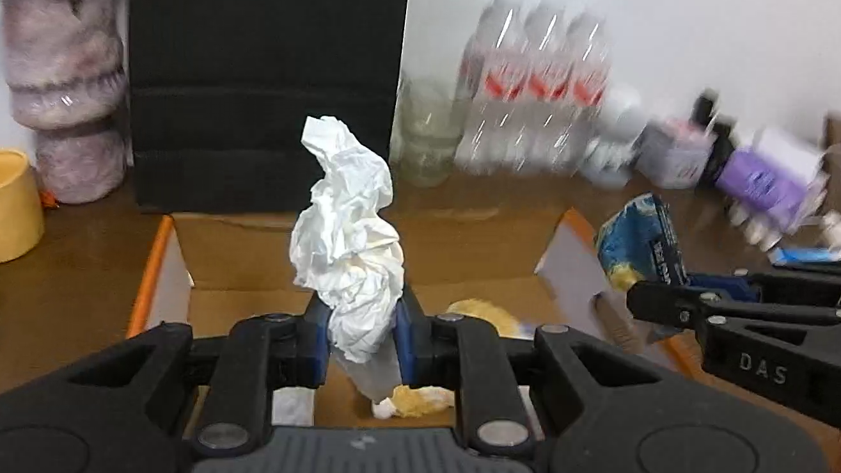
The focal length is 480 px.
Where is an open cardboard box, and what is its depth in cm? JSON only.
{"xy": [240, 262], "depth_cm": 36.1}
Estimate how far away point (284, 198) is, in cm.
48.2
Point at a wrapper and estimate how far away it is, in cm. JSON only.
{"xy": [639, 243], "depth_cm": 20.3}
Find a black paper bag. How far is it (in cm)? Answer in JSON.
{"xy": [272, 38], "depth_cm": 41.0}
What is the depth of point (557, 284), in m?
0.397
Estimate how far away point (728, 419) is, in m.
0.050
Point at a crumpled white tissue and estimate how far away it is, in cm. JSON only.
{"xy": [348, 249], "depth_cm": 13.1}
